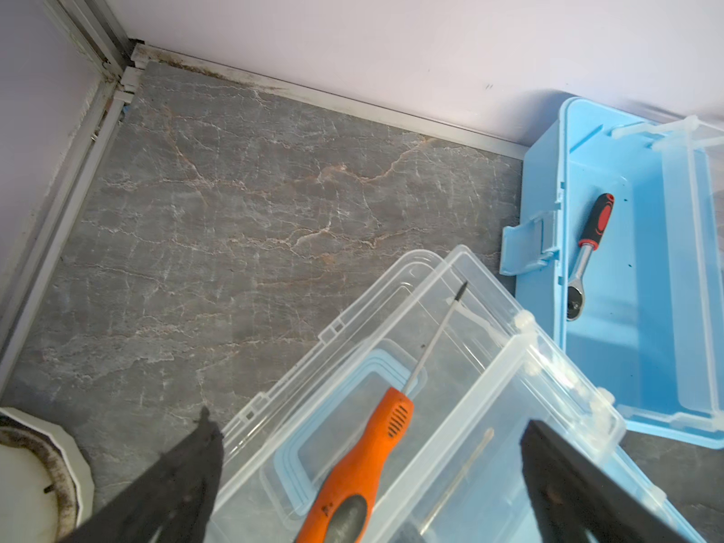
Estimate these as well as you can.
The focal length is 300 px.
The approach-axis offset between the TCP and the ratchet @ x=587, y=254 is 9 inches.
The off-center distance of the ratchet @ x=587, y=254 from the gripper centerline is 9 inches right.
